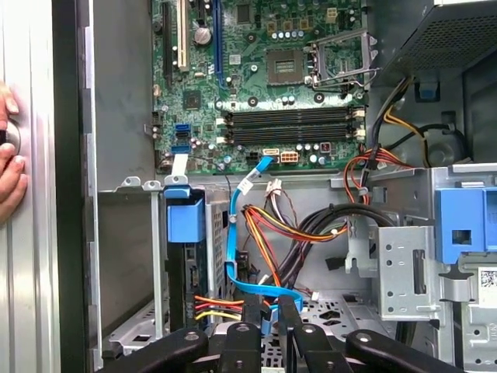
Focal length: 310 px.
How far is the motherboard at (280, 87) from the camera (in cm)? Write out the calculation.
True size ≈ 24.3 cm
Edge pixels: (153, 87), (363, 87)
Apparent size = 363 - 153 = 210 px
Distance from the camera = focal length · true size / apparent size = 310 · 24.3 / 210 = 35.9 cm
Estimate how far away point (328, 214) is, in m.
0.310
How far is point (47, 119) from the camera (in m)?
0.406
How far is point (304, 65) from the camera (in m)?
0.350
